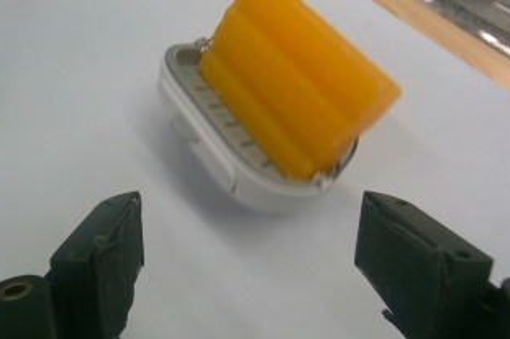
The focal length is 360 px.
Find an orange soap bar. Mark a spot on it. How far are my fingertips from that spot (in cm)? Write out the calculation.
Where the fingertips would meet: at (249, 217), depth ≈ 11.2 cm
Orange soap bar: at (302, 89), depth ≈ 18.7 cm
Ahead = object depth - fingertip depth = 18.7 - 11.2 = 7.5 cm
Right of the fingertips ≈ 3.4 cm
Down from the fingertips ≈ -6.3 cm
Straight-line distance = √(ahead² + right² + down²) = √(7.5² + 3.4² + (-6.3)²) = 10.4 cm
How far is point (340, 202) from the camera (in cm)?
23.6
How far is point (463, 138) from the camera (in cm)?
25.8
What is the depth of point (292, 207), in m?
0.194
